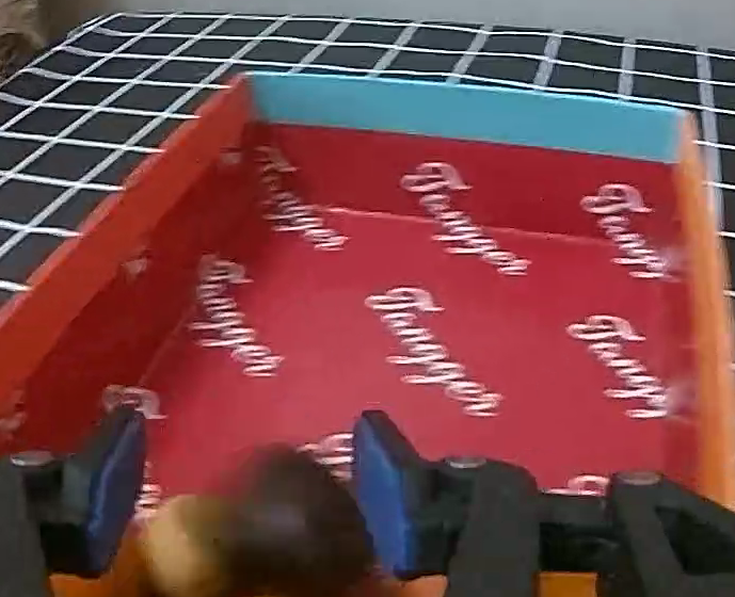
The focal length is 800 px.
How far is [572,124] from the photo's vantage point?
0.271 metres

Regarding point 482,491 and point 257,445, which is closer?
point 482,491

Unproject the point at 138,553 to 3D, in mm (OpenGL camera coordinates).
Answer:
(-51, -60, -171)

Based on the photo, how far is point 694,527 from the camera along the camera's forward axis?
8.9 cm

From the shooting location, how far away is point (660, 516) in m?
0.092

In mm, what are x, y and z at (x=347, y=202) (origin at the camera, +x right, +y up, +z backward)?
(-8, 38, -315)

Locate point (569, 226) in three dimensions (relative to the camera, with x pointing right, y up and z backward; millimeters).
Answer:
(77, 26, -294)

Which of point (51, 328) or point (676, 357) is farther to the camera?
point (676, 357)

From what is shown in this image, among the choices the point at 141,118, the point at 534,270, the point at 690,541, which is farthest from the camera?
the point at 141,118

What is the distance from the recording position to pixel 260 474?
0.178m

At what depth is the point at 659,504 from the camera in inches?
3.64

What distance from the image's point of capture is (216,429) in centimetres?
23.0

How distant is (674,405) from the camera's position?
0.216 meters

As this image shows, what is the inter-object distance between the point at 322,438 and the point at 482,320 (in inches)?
2.81

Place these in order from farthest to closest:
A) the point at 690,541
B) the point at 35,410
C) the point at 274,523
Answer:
1. the point at 35,410
2. the point at 274,523
3. the point at 690,541

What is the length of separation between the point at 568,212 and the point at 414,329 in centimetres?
7.8

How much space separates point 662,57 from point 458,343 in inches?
11.44

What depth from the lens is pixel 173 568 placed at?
0.533 ft

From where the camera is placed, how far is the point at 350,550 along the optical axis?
0.167m

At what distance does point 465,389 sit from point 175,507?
0.100 metres

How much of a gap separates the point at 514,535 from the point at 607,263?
0.695 feet

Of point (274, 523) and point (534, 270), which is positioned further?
point (534, 270)

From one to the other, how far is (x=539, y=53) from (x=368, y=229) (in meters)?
0.216
